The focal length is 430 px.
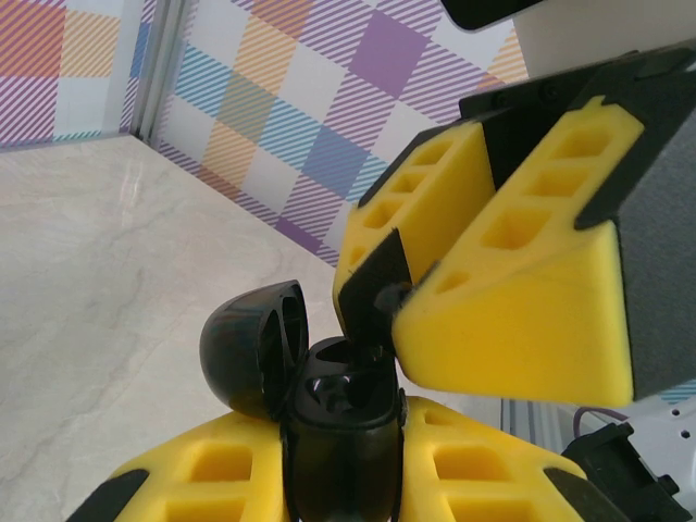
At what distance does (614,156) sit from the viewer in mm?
70

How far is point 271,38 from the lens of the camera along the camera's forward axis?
0.652 metres

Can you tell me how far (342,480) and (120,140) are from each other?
2.428 ft

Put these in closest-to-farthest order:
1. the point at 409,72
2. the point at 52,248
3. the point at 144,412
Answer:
the point at 144,412, the point at 52,248, the point at 409,72

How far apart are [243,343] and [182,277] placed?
1.499 feet

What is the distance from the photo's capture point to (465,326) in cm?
7.0

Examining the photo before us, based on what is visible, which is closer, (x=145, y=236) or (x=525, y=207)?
(x=525, y=207)

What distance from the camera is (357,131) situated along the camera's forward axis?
0.660m

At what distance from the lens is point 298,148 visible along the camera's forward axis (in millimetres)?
701

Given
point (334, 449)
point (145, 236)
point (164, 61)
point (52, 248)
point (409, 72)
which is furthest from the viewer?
point (164, 61)

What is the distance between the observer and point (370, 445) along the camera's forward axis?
6.6 cm

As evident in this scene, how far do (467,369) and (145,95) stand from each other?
31.55 inches

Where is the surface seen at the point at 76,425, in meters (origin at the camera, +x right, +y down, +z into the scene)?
(-0.198, 0.122, 0.315)

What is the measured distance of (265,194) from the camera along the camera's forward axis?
0.751 m

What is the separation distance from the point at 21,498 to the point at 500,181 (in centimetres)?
33.6

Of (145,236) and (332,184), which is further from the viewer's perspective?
(332,184)

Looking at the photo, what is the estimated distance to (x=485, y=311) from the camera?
6.8cm

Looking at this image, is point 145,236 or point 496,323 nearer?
point 496,323

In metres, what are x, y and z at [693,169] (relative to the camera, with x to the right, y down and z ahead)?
(0.054, -0.014, 0.065)

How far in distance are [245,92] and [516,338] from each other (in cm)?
71.7

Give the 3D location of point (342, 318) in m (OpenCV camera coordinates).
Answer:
(0.000, 0.012, 0.093)

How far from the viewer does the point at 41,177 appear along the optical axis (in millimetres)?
518

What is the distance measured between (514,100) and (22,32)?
61.9 cm
